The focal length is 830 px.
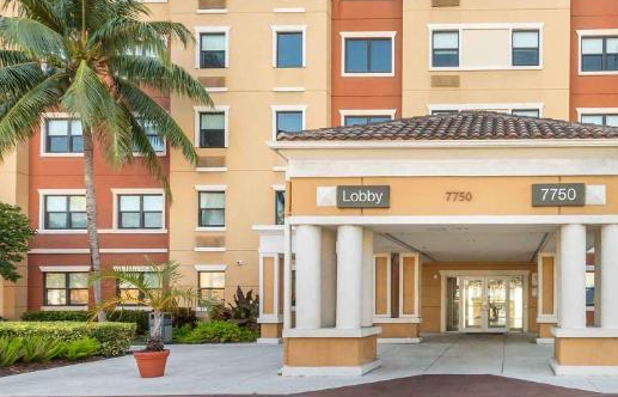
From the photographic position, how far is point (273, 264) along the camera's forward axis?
85.4 ft

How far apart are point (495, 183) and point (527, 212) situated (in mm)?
856

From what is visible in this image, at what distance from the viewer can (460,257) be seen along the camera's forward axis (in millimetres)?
26992

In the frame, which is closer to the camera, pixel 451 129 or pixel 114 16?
pixel 451 129

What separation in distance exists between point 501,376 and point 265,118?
590 inches

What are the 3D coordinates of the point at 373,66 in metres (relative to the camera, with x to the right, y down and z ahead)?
(2.28, -4.66, 28.87)

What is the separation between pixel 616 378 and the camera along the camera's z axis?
1549 centimetres

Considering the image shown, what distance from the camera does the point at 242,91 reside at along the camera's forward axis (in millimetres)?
29090

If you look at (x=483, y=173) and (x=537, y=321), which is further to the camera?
(x=537, y=321)

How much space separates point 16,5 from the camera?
28.5 m

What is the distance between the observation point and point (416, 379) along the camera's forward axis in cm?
1631

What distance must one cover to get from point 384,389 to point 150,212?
17.0m

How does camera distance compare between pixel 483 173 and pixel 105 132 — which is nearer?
pixel 483 173

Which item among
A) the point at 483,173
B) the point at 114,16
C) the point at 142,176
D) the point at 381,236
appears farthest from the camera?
the point at 142,176

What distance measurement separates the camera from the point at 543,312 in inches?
997

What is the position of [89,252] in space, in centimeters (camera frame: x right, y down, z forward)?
(-769, 187, 3034)

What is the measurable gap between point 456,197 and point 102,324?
10415 millimetres

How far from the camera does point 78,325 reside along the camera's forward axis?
22154mm

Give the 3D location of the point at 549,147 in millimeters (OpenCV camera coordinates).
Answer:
(4768, -998, 16025)

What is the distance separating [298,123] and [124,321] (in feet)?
28.6

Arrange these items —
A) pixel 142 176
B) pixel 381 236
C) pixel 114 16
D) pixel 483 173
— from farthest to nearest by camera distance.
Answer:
pixel 142 176 > pixel 114 16 > pixel 381 236 > pixel 483 173

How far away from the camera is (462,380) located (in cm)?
1601

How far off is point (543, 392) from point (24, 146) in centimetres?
2225
